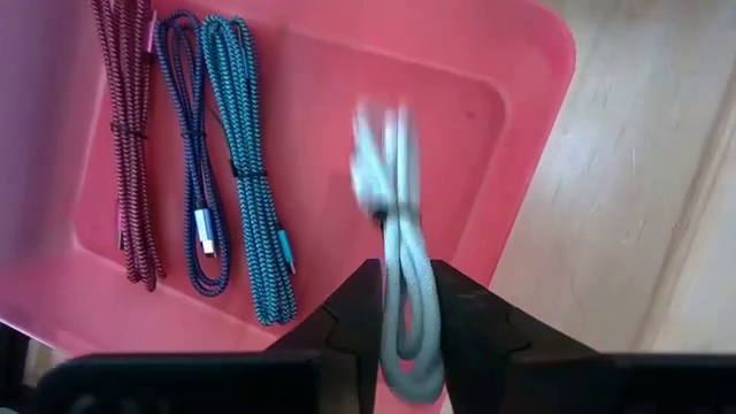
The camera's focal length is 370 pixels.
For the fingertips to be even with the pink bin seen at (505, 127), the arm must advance 8.6 cm.
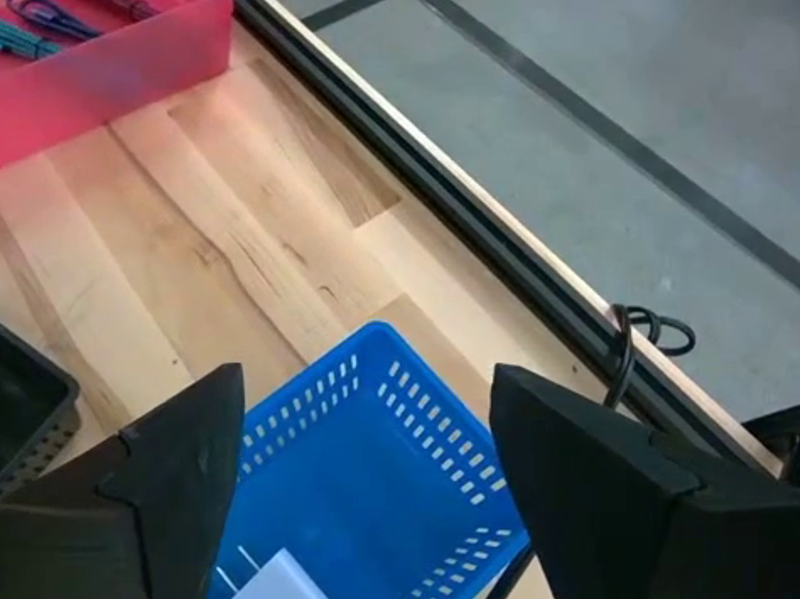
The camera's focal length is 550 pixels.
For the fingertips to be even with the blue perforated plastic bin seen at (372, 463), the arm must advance 14.3 cm.
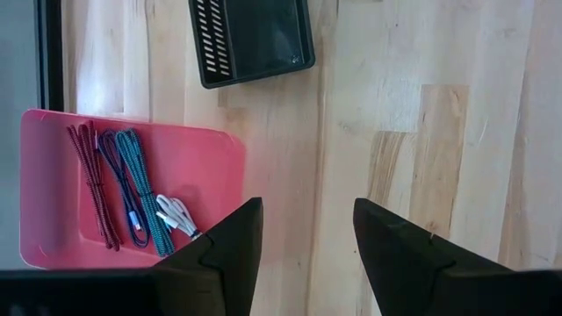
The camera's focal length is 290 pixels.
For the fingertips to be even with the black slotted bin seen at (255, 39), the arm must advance 24.3 cm.
